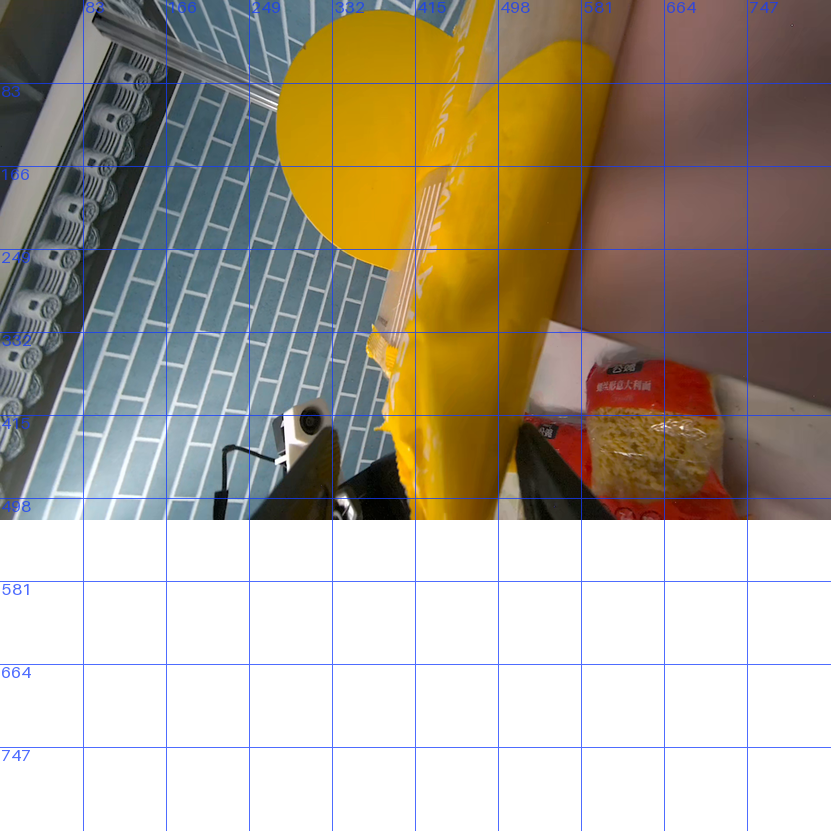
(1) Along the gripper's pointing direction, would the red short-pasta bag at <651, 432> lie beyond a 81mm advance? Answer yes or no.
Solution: Yes.
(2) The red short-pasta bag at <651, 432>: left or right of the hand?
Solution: Right.
